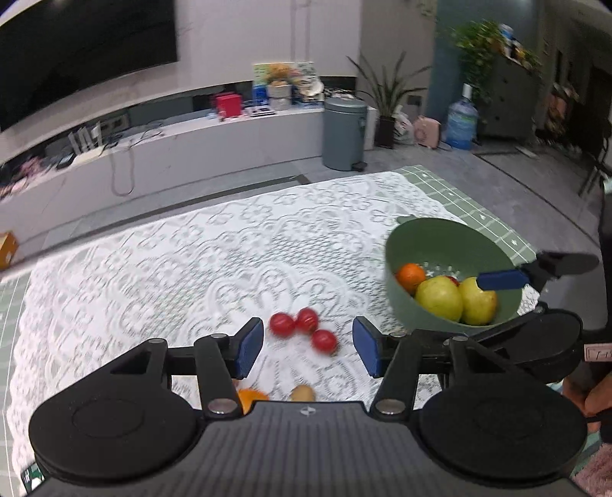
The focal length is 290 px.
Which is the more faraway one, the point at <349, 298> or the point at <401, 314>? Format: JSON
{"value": "point at <349, 298>"}
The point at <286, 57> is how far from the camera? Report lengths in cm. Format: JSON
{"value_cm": 147.1}
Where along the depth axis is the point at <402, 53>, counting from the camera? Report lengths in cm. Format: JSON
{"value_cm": 153.8}
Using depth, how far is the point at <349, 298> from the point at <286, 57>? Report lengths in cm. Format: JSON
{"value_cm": 170.5}
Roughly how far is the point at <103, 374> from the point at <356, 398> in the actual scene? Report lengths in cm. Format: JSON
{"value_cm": 27.2}
